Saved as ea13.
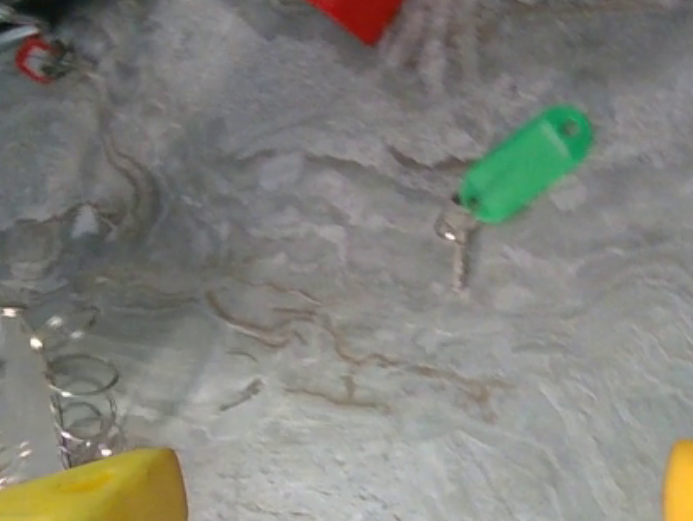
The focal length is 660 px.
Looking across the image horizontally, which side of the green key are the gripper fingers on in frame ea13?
Left.
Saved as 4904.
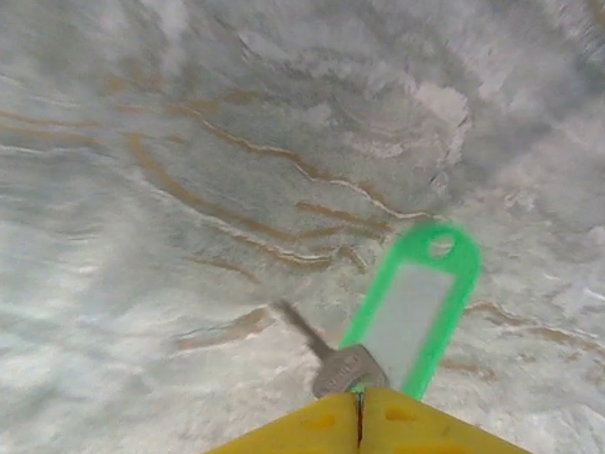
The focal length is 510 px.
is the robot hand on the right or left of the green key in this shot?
Left.
